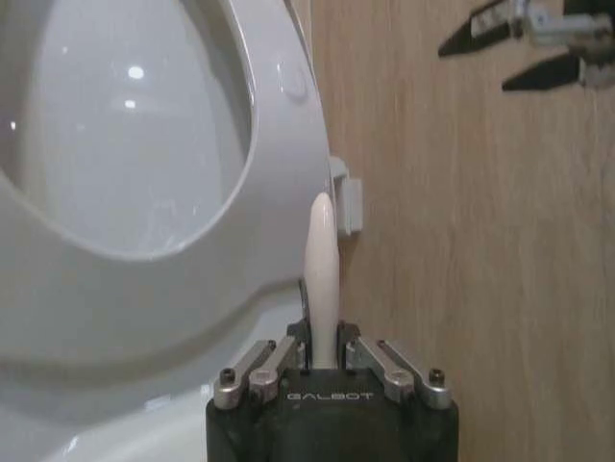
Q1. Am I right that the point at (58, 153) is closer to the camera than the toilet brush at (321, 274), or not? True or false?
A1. False.

